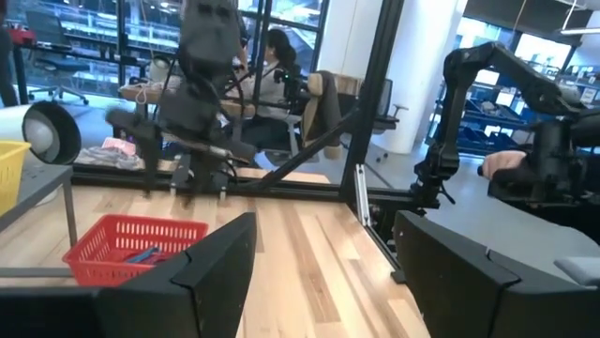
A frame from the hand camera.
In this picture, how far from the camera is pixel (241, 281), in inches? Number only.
3.4
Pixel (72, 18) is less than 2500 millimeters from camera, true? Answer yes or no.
No
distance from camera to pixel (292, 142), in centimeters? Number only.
247.1
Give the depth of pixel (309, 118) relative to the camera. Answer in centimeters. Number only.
233.5
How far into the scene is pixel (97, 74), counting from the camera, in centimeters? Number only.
358.3
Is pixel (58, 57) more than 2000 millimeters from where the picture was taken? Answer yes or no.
Yes
